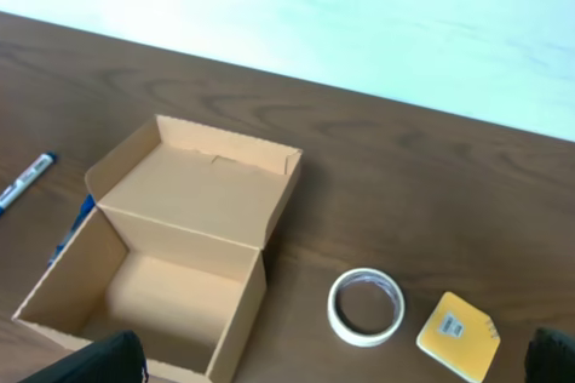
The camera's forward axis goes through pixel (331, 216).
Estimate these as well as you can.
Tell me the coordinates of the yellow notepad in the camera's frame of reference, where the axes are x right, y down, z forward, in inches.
(5.8, 5.6, 17.9)
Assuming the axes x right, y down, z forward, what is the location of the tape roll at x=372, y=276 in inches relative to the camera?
(2.0, 3.0, 19.3)
